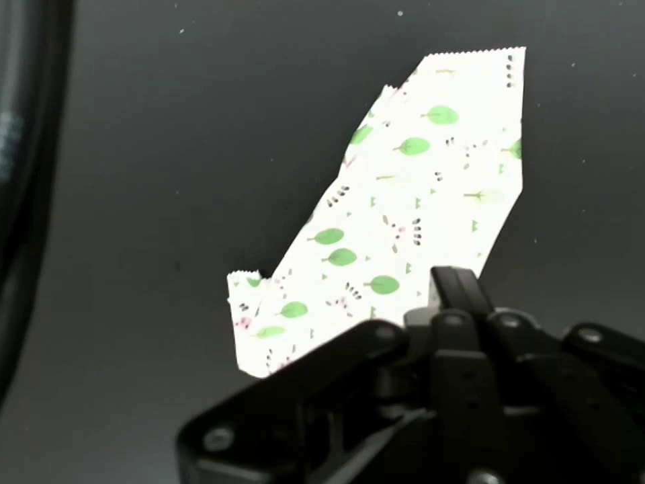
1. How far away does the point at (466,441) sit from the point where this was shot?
approximately 8 centimetres
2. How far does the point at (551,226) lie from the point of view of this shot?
approximately 30 centimetres
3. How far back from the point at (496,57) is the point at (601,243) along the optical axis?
approximately 4 centimetres
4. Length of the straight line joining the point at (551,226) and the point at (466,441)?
approximately 26 centimetres
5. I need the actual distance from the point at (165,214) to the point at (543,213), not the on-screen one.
approximately 24 centimetres
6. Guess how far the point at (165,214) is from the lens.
approximately 33 centimetres
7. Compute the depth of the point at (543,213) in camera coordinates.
approximately 30 centimetres
